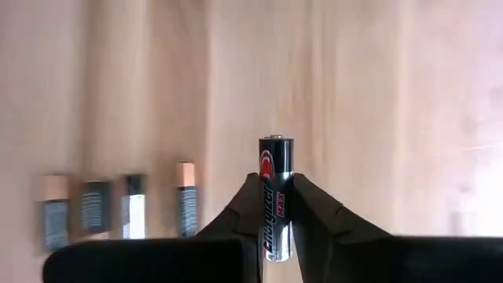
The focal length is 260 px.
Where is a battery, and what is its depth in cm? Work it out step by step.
Location: (275, 145)
Opposite edges: (276, 135), (276, 261)
Size in the image = 261 - 135 = 126 px
Real size: about 4.7 cm
Depth = focal length * real size / size in the image = 260 * 4.7 / 126 = 9.7 cm
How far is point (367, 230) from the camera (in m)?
0.061
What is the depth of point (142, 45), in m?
0.176
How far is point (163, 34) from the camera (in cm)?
17.7
